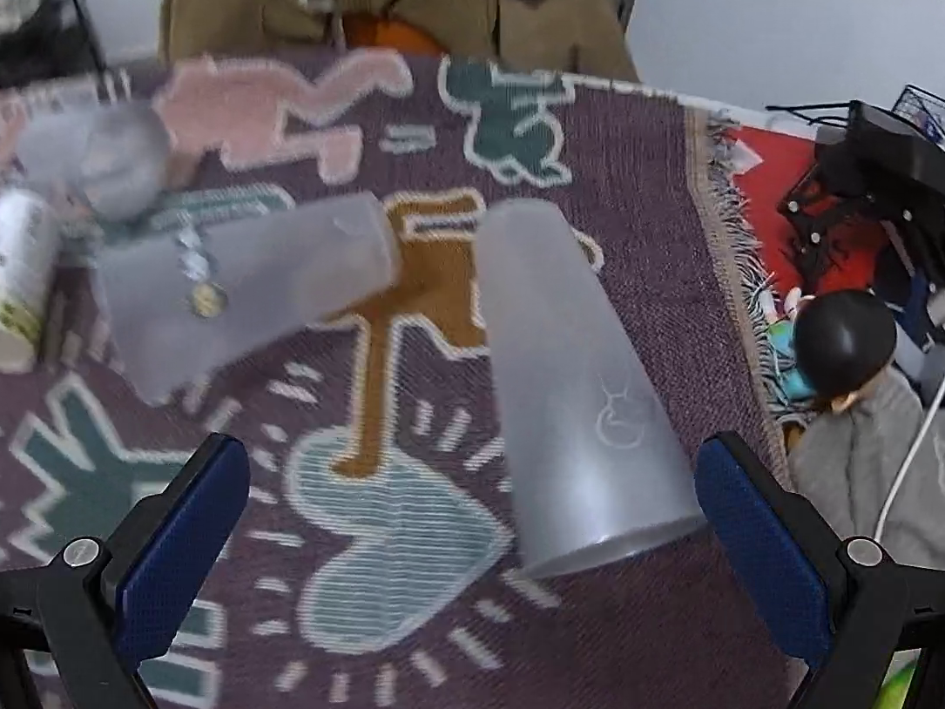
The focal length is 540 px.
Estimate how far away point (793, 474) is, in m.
0.244
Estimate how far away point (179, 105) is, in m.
0.372
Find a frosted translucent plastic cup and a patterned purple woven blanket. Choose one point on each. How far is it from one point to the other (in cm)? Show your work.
Frosted translucent plastic cup: at (572, 389), depth ≈ 21.3 cm
Patterned purple woven blanket: at (374, 687), depth ≈ 19.0 cm
Gap across the image ≈ 16.3 cm
Depth gap = 21.3 − 19.0 = 2.3 cm
Distance = √(gap across the image² + depth gap²) = √(16.3² + 2.3²) = 16.5 cm
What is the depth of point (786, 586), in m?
0.065
